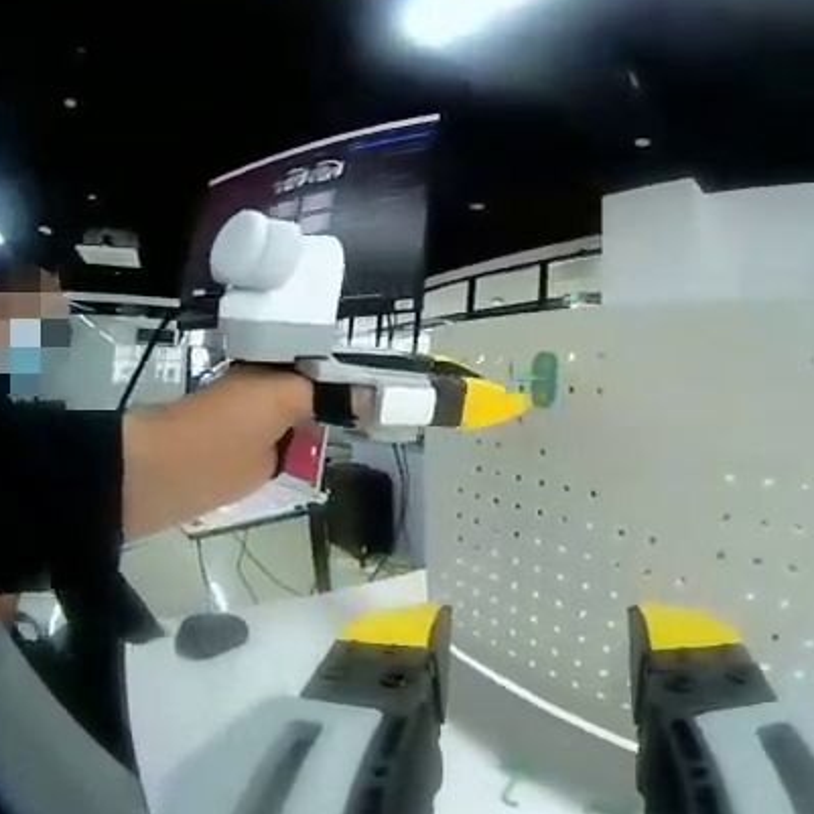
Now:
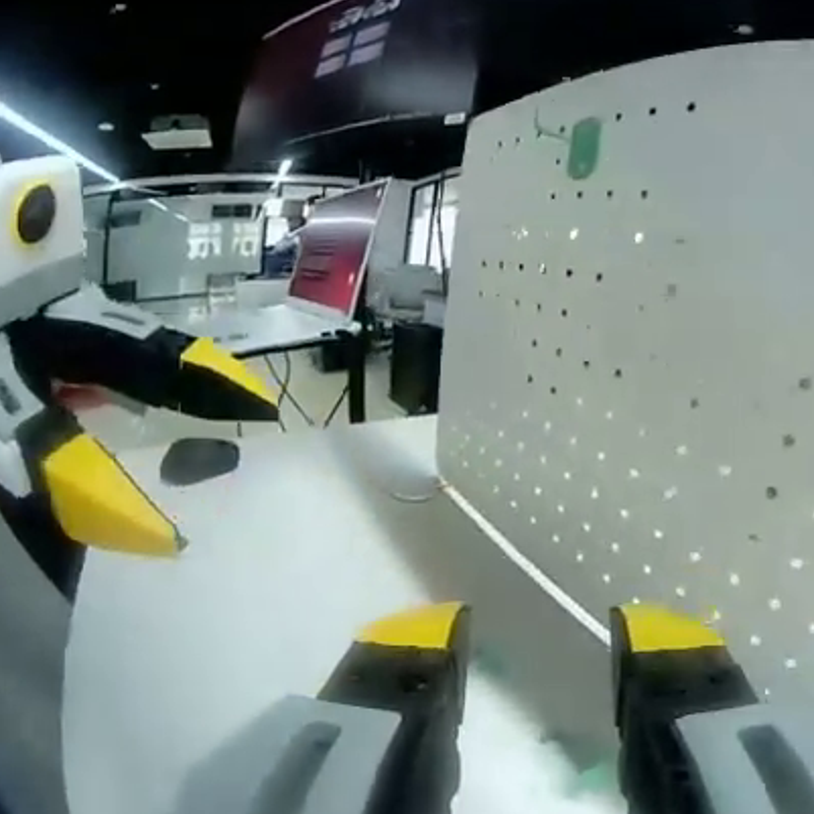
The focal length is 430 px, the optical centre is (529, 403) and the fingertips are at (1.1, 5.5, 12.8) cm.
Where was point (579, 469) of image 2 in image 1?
[566, 601]
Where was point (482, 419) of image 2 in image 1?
[473, 567]
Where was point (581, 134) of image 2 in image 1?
[540, 367]
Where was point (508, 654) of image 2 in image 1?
[533, 759]
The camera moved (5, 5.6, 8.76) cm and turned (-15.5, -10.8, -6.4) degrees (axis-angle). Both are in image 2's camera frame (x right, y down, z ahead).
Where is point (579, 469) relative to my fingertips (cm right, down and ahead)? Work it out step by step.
In image 1: (566, 601)
Lens distortion: small
With the camera's turn undone = (566, 601) rotated by (15.5, 10.8, 6.4) degrees = (628, 483)
Disparity in x = 628 - 579 = 49 px
Pixels from centre = 628 - 529 = 99 px
Depth = (focal length · move right - pixels from centre · move ahead) / disparity = (430 · 5 - 99 · 8.76) / 49 = (2150 - 867.24) / 49 = 1282.76 / 49 = 26.2 cm
Right of the camera = (x - centre x) · depth / focal length = (579 - 529) · 26.2 / 430 = 3.0 cm
Down from the camera = (y - centre y) · depth / focal length = (469 - 403) · 26.2 / 430 = 4.0 cm
From the fingertips = (right, down, depth) - fingertips = (3.0, 4.0, 26.2) - (1.1, 5.5, 12.8) = (1.9, -1.5, 13.4) cm
Between the fingers? no
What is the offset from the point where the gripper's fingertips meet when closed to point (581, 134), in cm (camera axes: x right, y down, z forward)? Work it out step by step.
In image 1: (540, 367)
Lens distortion: too large to triangulate
Depth ≈ 23.4 cm
Right of the camera ≈ 3.3 cm
Down from the camera ≈ -17.2 cm
From the fingertips = (right, down, depth) - fingertips = (3.3, -17.2, 23.4) - (1.1, 5.5, 12.8) = (2.2, -22.7, 10.6) cm
Between the fingers? no
